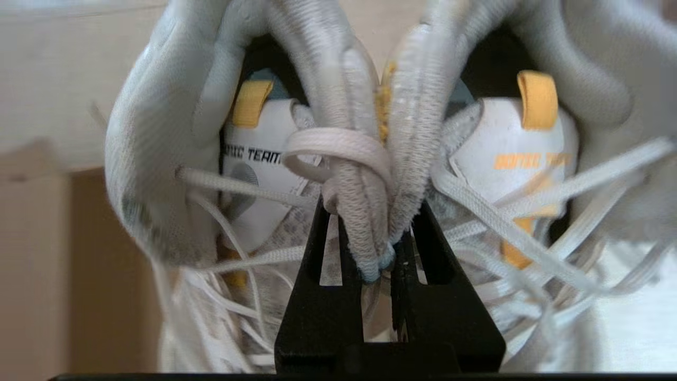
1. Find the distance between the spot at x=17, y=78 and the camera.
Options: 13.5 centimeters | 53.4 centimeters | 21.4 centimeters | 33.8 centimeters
53.4 centimeters
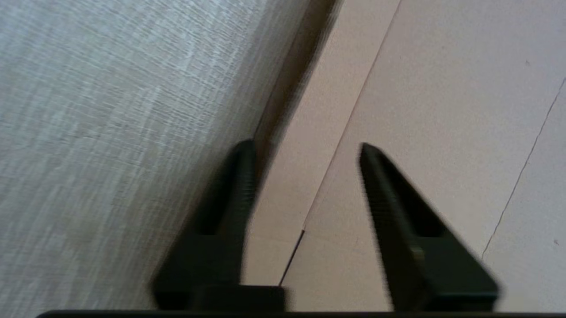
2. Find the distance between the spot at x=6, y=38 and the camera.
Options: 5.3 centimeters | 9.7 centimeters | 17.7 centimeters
9.7 centimeters
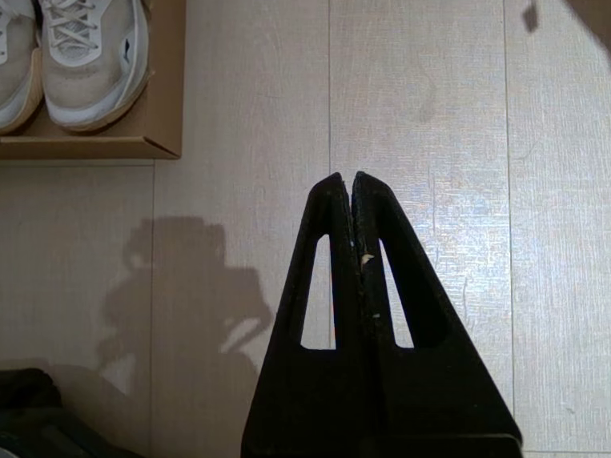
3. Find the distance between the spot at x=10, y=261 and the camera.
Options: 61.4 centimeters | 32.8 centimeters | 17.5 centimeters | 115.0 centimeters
61.4 centimeters
